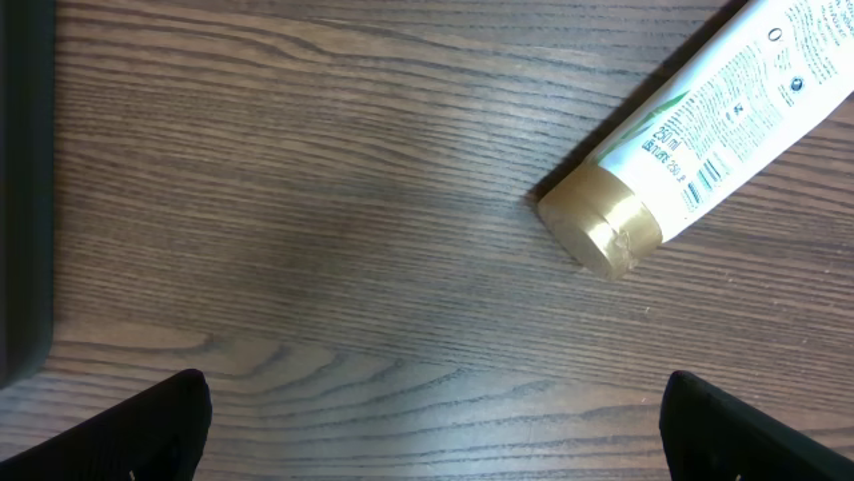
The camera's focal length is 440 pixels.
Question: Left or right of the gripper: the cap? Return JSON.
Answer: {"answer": "right"}

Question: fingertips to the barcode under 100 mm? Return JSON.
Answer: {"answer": false}

